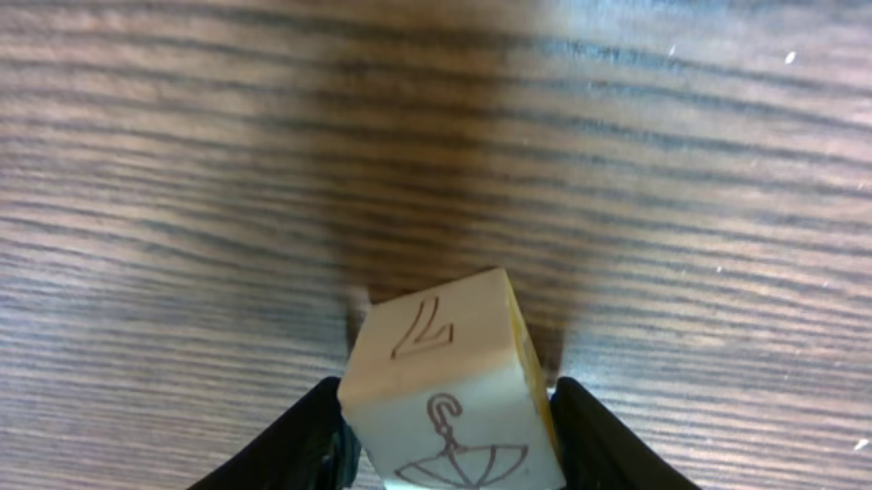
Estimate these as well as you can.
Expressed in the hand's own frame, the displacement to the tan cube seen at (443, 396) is 2mm to the right, 18mm up and 17mm back.
